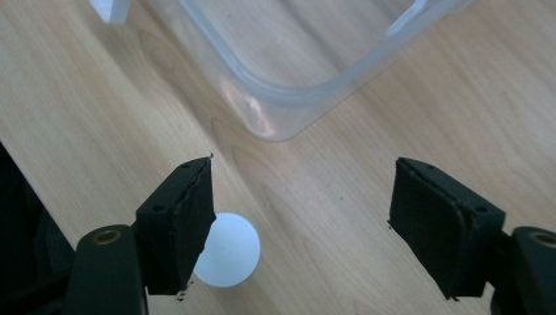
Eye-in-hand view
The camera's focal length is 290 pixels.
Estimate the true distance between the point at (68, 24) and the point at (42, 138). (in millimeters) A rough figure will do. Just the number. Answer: 96
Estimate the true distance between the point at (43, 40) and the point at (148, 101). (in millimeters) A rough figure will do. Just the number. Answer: 99
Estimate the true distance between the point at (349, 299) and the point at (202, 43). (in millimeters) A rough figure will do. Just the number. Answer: 231
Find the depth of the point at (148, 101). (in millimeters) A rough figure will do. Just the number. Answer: 223
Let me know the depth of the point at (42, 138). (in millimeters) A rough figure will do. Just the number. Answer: 210
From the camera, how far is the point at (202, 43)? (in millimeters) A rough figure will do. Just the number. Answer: 237
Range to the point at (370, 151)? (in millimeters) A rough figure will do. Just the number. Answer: 232
